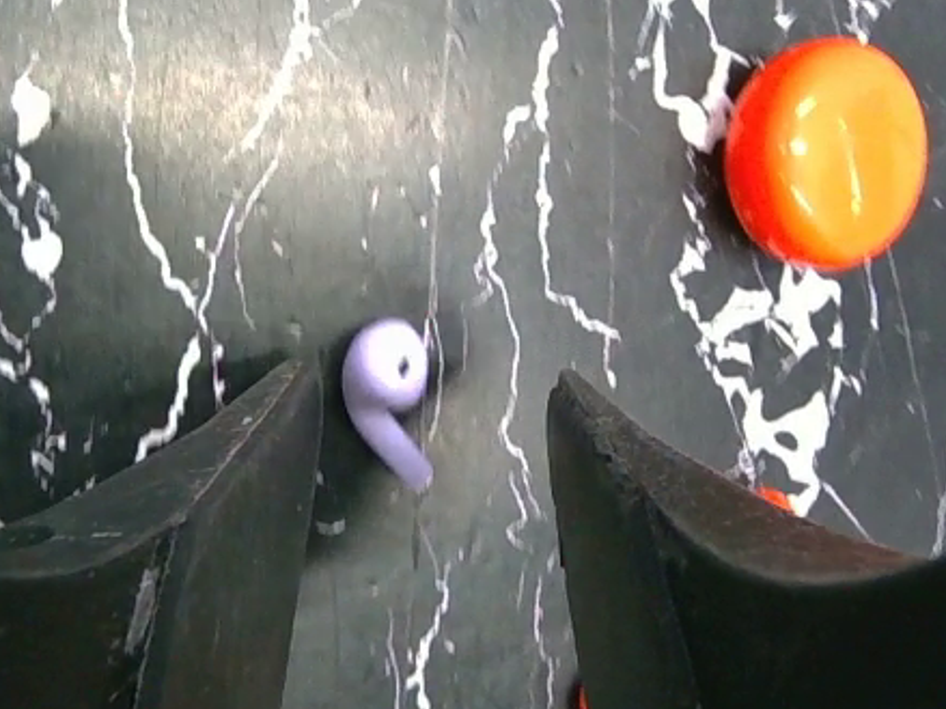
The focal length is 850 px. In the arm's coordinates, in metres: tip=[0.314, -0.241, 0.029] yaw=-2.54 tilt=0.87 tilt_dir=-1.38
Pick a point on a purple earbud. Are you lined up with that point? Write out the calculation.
Purple earbud: pixel (384, 363)
Going straight down, the gripper lands at: (420, 385)
Offset right in the picture ≈ -0.007 m
Offset up in the picture ≈ 0.005 m
Picture right, in the arm's axes = (cos(yaw), sin(yaw)) = (cos(-2.54), sin(-2.54)) = (-0.824, -0.566)
Picture up, in the arm's axes = (-sin(yaw), cos(yaw)) = (0.566, -0.824)
Move = offset right * picture right + offset up * picture up = -0.007 * (-0.824, -0.566) + 0.005 * (0.566, -0.824) = (0.009, 0.000) m
New position = tip + move = (0.314, -0.241) + (0.009, 0.000) = (0.323, -0.241) m
Distance to move = sqrt(0.009^2 + 0.000^2) = 0.009 m
Lined up (within 0.02 m)? 0.009 < 0.02, so yes
